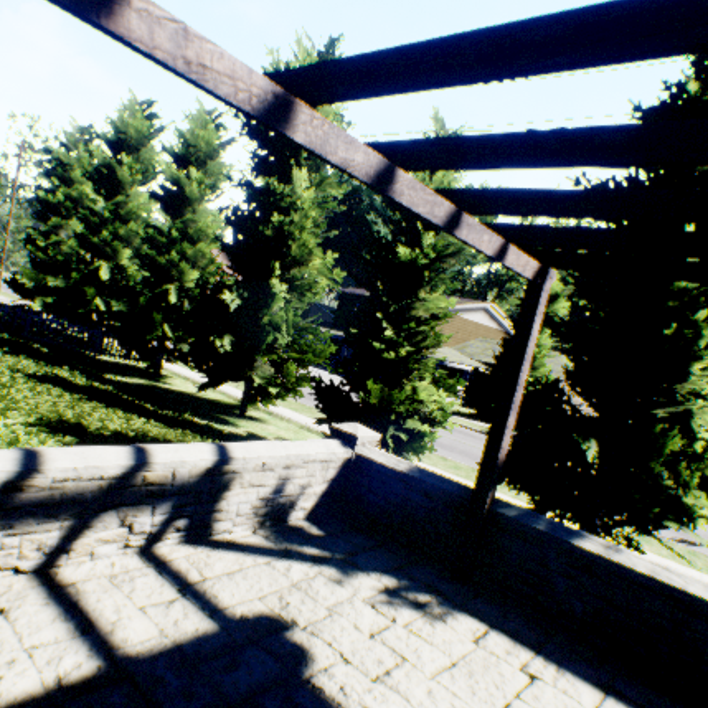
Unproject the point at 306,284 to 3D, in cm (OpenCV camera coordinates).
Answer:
(-161, -222, 1739)

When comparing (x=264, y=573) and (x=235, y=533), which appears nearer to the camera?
(x=264, y=573)

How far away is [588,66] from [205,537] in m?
4.36

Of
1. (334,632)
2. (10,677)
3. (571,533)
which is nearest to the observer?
(10,677)

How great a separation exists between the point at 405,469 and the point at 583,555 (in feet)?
6.10

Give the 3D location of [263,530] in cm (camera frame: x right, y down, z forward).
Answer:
(-90, 175, 508)

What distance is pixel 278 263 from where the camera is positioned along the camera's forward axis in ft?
51.2

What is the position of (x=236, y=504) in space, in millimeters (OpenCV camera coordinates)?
(-1102, 1413, 4812)

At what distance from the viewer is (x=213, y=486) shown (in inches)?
179

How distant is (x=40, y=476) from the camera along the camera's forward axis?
3.36 meters

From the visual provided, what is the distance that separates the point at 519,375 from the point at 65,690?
13.3ft

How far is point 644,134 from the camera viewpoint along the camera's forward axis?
7.46ft

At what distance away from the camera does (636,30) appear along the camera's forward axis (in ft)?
5.14

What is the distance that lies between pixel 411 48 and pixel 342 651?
11.3 feet

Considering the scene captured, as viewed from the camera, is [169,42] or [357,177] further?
[357,177]

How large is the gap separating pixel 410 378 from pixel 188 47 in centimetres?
1295

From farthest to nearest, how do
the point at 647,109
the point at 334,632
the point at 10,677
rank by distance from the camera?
the point at 647,109
the point at 334,632
the point at 10,677

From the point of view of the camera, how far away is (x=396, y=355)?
1343cm

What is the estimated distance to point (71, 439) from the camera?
8.21 metres

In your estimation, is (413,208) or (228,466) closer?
(413,208)

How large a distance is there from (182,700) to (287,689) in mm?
613

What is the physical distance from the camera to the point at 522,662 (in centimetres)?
388

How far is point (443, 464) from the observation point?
1680 cm
